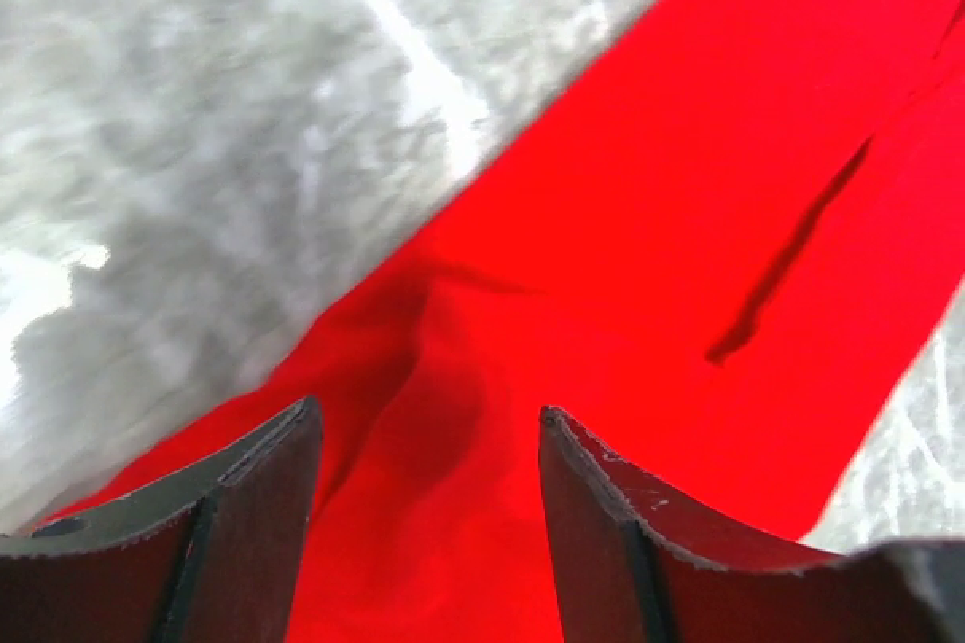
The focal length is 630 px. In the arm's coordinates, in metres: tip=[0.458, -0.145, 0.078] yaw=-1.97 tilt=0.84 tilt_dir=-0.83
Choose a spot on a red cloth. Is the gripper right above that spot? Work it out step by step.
Red cloth: at (707, 261)
Where the gripper would land: (361, 377)
Gap right in the picture ~ 0.148 m
Gap up in the picture ~ 0.038 m
Picture right, in the arm's axes = (cos(yaw), sin(yaw)) = (cos(-1.97), sin(-1.97)) = (-0.389, -0.921)
Picture up, in the arm's axes = (-sin(yaw), cos(yaw)) = (0.921, -0.389)
Move = gap right * picture right + gap up * picture up = 0.148 * (-0.389, -0.921) + 0.038 * (0.921, -0.389) = (-0.023, -0.151) m
Target = tip + move = (0.458, -0.145) + (-0.023, -0.151) = (0.435, -0.296) m
Distance to move = sqrt((-0.023)**2 + (-0.151)**2) = 0.153 m
Lined up (within 0.02 m)? 0.153 >= 0.02, so no
